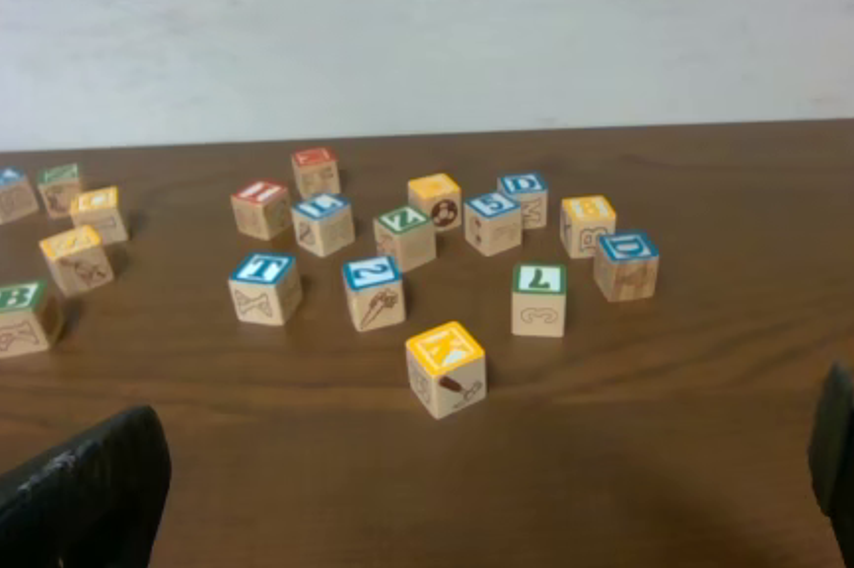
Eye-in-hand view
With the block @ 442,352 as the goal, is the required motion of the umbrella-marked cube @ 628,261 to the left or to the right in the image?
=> Left
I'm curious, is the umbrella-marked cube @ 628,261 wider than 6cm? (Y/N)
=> N
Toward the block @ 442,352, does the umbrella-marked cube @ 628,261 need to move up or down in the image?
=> Down
